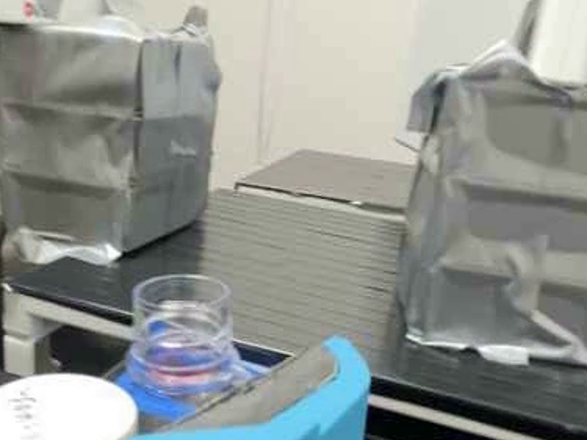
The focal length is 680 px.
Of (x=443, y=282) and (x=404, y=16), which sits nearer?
(x=443, y=282)

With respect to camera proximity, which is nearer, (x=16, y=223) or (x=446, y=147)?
(x=446, y=147)

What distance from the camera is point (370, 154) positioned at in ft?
3.73

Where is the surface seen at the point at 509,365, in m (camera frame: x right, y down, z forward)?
(0.089, 0.060, 0.284)

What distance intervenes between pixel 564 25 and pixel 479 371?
0.440 feet

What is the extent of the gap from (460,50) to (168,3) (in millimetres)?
793

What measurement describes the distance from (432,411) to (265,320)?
8.4 centimetres

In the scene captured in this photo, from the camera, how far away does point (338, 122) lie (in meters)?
1.14

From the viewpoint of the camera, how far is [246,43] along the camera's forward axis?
116.9 cm

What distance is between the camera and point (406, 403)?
0.841 feet

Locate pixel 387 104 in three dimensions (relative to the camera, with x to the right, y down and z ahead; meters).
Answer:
(0.147, -0.182, 1.111)

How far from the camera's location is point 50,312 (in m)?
0.30

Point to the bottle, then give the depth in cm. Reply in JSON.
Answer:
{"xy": [182, 323], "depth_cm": 22.6}

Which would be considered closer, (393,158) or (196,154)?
(196,154)

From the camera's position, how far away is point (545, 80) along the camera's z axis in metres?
0.27

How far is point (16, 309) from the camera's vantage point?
0.31 m

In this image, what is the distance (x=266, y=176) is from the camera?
0.61 metres

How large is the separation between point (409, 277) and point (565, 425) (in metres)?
0.09
